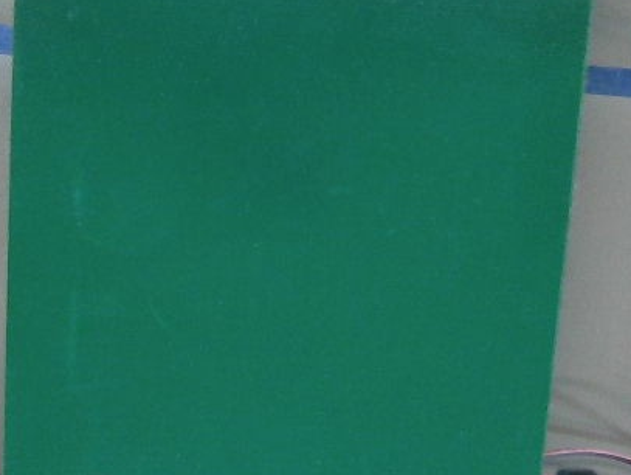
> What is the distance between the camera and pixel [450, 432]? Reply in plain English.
It's 20.1cm away.
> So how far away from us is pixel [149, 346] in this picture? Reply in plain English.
Approximately 19.2cm.
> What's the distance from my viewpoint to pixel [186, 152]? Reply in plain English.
18.6cm.
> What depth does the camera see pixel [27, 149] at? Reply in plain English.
Estimated at 18.2cm.
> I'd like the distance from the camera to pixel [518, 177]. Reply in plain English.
That's 19.2cm.
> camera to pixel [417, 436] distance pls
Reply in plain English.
20.1cm or so.
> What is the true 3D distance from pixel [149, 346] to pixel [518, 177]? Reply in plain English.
Best guess: 10.8cm.
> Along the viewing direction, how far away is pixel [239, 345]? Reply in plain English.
Looks like 19.4cm.
